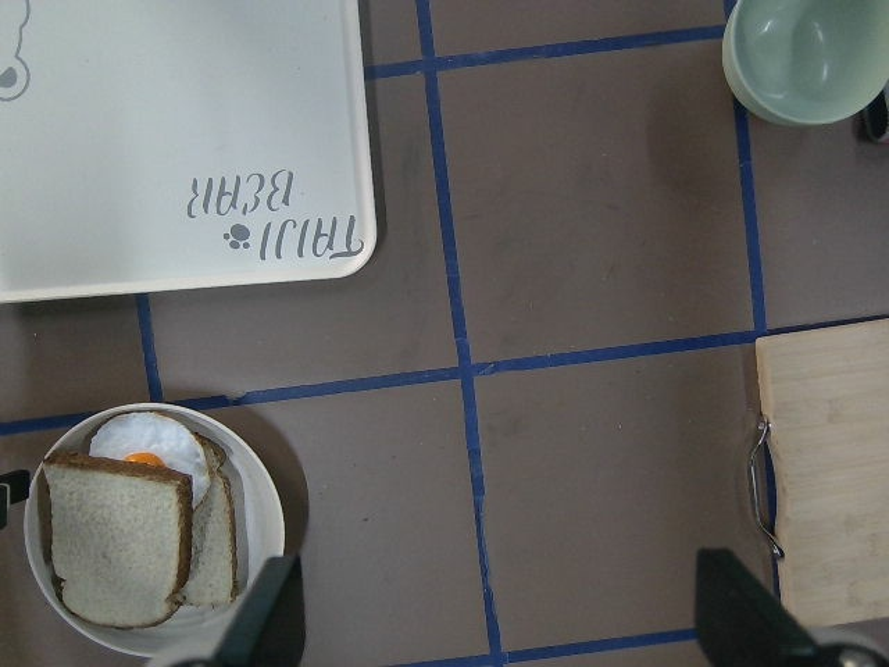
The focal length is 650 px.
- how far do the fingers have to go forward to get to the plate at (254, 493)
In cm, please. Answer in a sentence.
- Measured along the approach axis, the fingertips are short of the plate at (254, 493) by 34.4 cm.
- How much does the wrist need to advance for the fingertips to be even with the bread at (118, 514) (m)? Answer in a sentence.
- The gripper's remaining advance to be level with the bread at (118, 514) is 0.305 m.
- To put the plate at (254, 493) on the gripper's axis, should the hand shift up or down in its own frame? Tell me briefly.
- The gripper should go down.
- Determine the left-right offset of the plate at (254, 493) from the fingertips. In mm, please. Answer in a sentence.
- The left-right offset of the plate at (254, 493) with respect to the end effector is 166 mm left.
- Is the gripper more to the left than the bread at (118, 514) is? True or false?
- False
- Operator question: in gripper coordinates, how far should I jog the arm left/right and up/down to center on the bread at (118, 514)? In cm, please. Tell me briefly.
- The gripper should go 25.5 cm left and 11.1 cm down.
